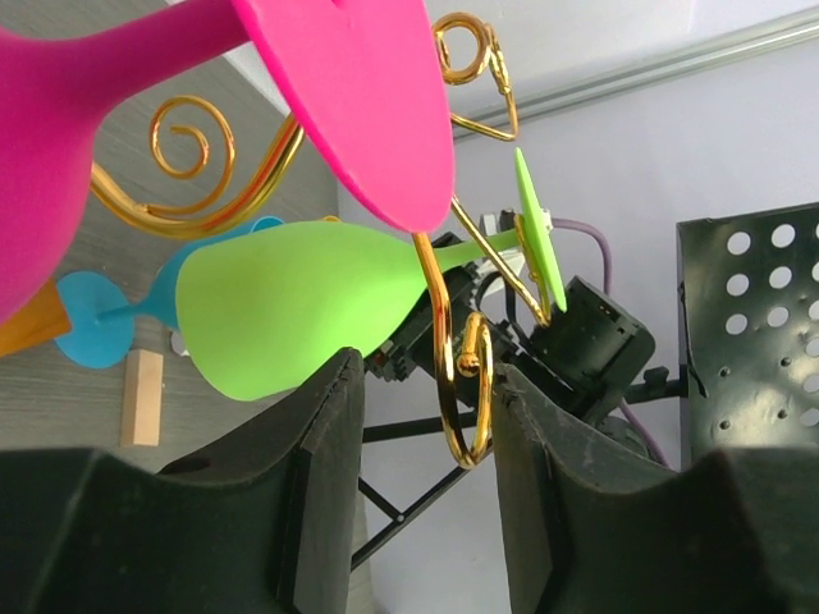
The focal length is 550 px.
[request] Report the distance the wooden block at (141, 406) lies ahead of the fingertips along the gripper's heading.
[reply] 0.136 m
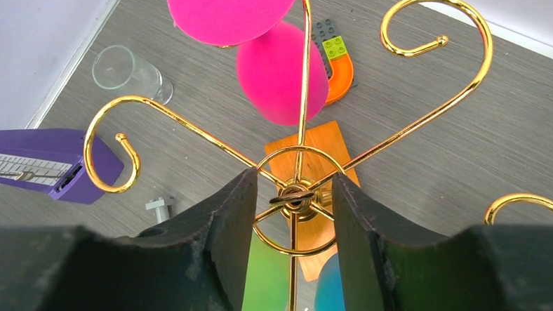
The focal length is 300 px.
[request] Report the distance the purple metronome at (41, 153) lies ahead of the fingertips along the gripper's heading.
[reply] 0.169 m
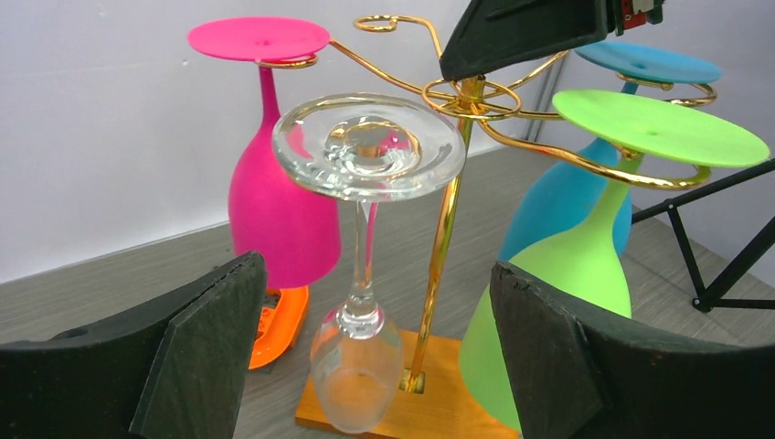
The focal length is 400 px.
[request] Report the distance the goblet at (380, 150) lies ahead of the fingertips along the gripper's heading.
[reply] 0.025 m
